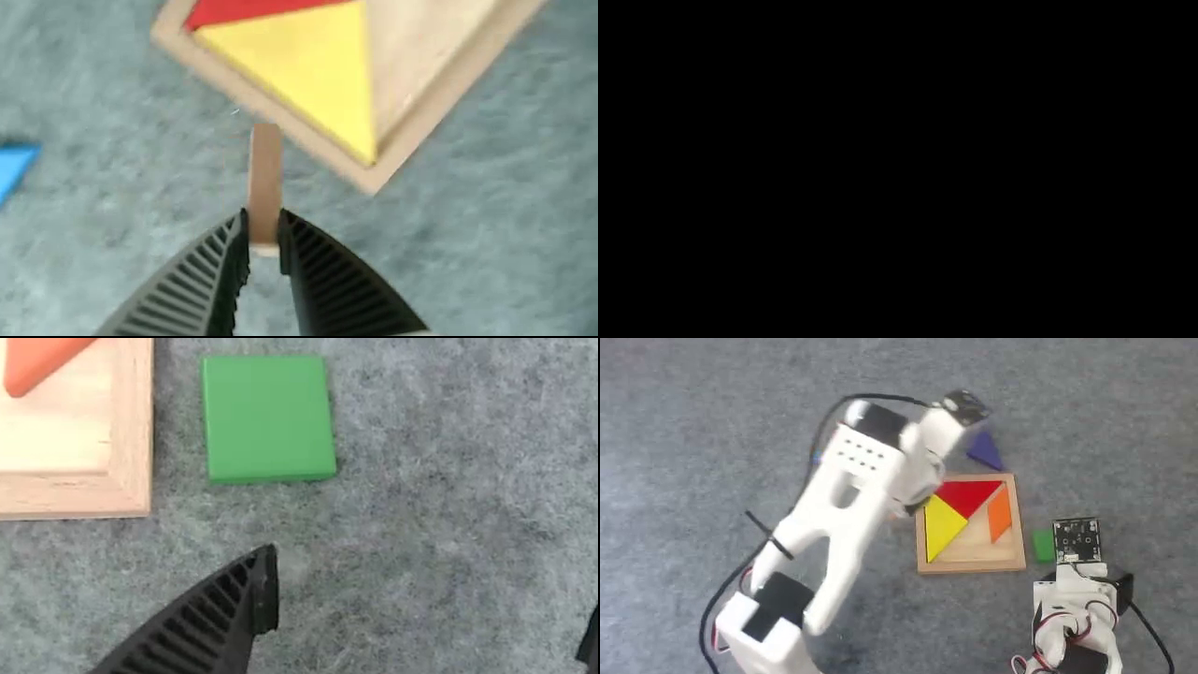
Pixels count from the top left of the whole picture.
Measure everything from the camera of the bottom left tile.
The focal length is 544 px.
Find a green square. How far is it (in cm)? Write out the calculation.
Pixel: (266, 419)
Endpoints: (205, 421), (331, 414)
Size in pixels = √((331 − 205)² + (421 − 414)²) = 126 px
Physical size ≈ 3.6 cm
Distance = focal length × physical size / size in pixels = 544 × 3.6 / 126 = 15.5 cm
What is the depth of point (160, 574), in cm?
14.6
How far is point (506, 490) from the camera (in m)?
0.174
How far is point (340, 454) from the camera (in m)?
0.165
